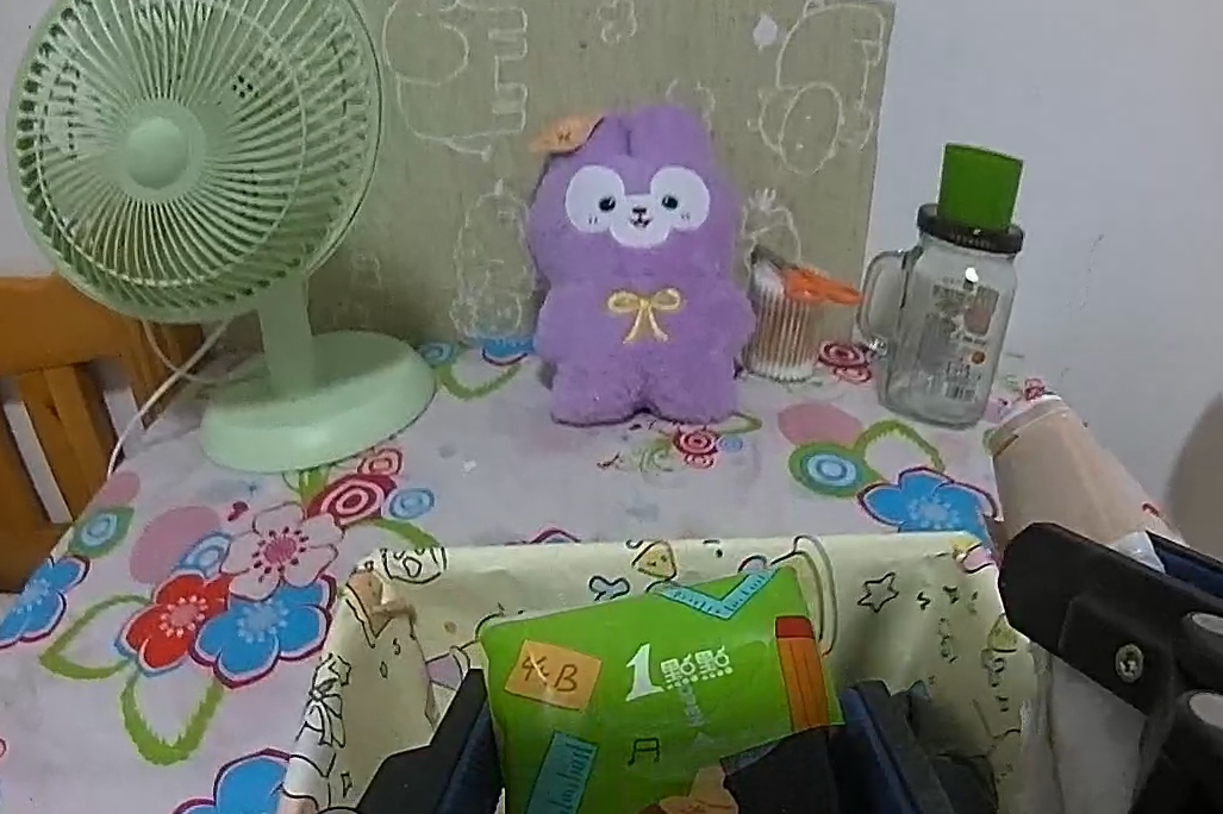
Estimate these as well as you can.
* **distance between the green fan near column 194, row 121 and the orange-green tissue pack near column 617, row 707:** 325 mm
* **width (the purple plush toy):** 121 mm
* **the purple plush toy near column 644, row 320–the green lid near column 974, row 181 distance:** 223 mm
